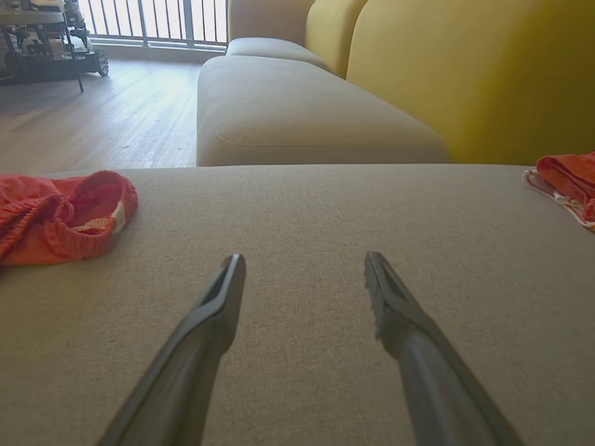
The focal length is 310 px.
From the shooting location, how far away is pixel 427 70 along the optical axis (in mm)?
832

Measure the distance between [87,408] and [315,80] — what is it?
1073 mm

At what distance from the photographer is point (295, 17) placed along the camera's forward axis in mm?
2325

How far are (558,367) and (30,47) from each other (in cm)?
318.6

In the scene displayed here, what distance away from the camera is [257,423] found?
0.496 ft

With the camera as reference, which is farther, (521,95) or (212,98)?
(212,98)

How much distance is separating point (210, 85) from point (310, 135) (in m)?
0.49

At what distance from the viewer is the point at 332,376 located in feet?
0.56

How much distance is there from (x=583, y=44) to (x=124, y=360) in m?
0.86

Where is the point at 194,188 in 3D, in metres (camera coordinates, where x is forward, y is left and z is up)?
(0.331, 0.112, 0.038)

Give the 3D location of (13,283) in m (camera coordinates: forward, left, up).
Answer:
(0.207, 0.197, -0.042)

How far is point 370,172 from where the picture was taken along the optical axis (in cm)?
39.6

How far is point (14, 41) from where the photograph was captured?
2168 millimetres

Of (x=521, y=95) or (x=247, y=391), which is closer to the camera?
(x=247, y=391)

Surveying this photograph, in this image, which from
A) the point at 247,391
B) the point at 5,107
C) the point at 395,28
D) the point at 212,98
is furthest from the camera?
the point at 5,107

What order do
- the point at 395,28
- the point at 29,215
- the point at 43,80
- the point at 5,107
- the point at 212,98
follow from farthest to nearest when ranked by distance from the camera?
the point at 43,80 > the point at 5,107 > the point at 395,28 > the point at 212,98 > the point at 29,215

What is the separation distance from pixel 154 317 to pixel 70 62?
2.81 m

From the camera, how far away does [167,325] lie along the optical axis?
0.617 feet

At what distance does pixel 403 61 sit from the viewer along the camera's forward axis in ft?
3.15

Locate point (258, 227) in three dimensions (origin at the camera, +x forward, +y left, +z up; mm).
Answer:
(274, 35, -3)

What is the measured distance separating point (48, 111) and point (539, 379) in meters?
2.23

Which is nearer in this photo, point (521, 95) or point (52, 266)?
point (52, 266)

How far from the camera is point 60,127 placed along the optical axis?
1470 millimetres
